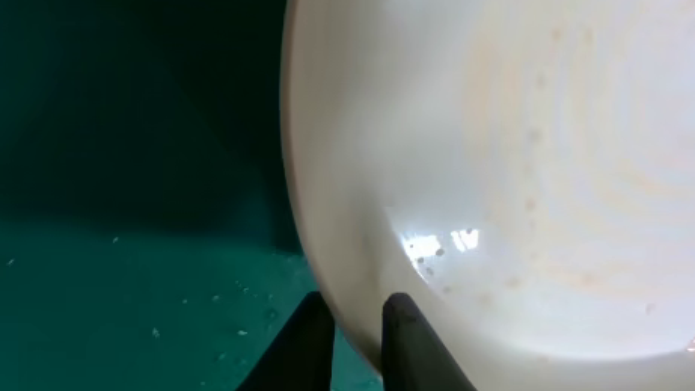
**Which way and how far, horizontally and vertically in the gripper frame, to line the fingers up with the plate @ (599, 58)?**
Right by 5 cm and up by 4 cm

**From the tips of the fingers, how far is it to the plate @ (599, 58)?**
About 7 cm

